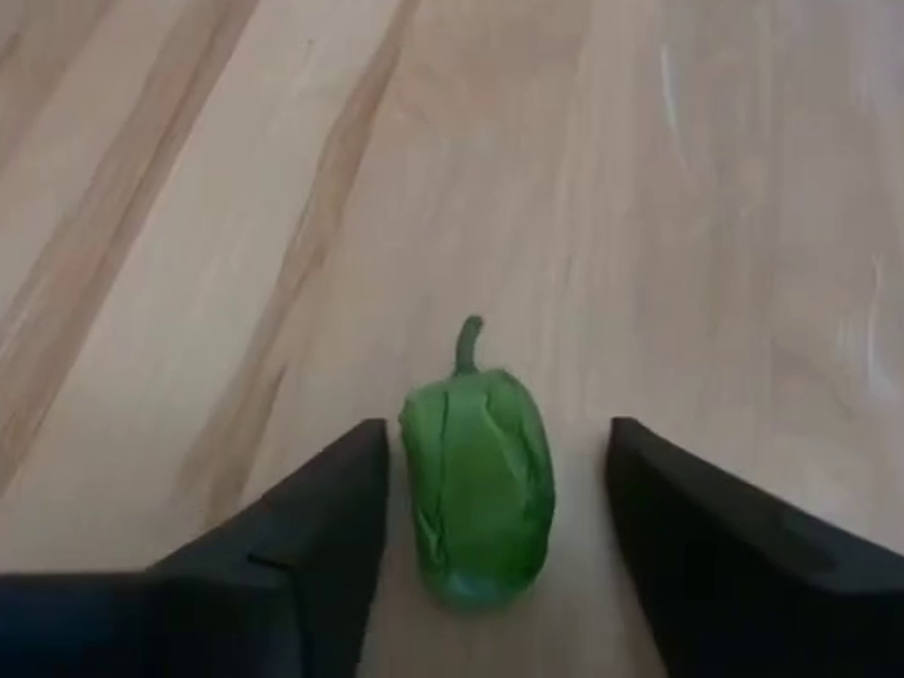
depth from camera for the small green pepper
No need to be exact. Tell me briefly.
It's about 9 centimeters away.
